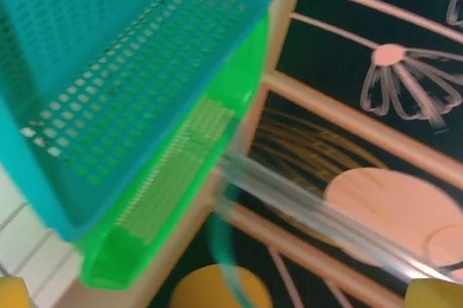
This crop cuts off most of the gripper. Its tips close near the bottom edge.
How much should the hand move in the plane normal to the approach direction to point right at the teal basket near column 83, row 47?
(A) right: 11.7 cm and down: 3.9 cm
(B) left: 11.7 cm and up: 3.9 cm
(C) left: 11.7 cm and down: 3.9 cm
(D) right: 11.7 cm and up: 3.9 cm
(C)
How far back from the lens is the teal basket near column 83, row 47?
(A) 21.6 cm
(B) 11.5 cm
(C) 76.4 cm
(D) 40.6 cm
(D)
